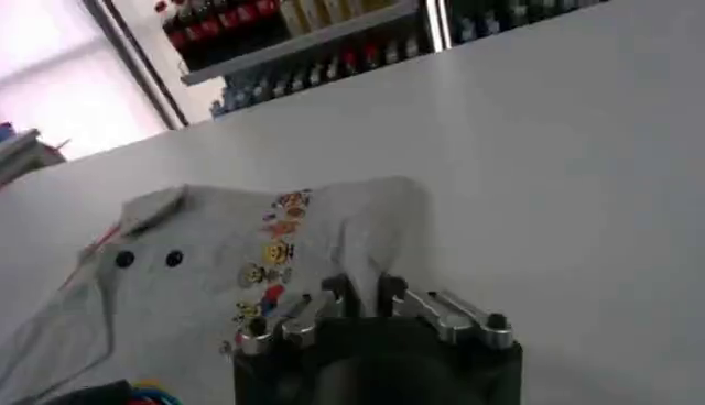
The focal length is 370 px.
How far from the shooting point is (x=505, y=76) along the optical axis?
39.1cm

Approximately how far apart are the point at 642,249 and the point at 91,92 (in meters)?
2.739

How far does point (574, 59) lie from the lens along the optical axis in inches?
14.60

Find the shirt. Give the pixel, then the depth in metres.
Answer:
[220, 275], 0.274 metres

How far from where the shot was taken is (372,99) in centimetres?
45.2

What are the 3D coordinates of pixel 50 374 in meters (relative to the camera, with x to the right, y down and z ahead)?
(-0.217, 0.117, 0.255)

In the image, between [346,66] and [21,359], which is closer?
[21,359]

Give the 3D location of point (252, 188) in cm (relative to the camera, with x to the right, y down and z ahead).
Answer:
(-10.7, -2.1, 37.6)

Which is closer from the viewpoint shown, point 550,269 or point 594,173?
point 550,269

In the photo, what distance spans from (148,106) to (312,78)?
1.416 meters

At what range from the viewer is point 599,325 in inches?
6.70

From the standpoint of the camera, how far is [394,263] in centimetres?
23.9

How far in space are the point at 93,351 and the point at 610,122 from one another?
16.55 inches

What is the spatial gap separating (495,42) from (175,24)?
1209 mm

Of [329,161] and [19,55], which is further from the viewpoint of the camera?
[19,55]

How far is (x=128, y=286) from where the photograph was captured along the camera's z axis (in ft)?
0.981

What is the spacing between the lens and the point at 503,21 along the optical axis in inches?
45.74

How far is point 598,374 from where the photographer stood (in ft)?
0.509
